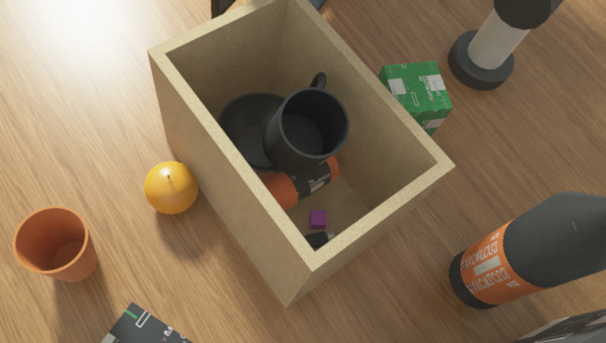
Not the pixel distance, the real one: how far is the mug at pixel 306,128 from the cube at pixel 317,219?
Answer:
13.6 centimetres.
How far away does the plug at pixel 319,239 sit from the point where this was shot?
Answer:
69.0 centimetres.
The spot at pixel 472,252 is how far from the plug at pixel 319,239?
Answer:
20.4 centimetres.
How far is the cube at pixel 317,219 from me, looking through this camera?
Answer:
70.0 centimetres.
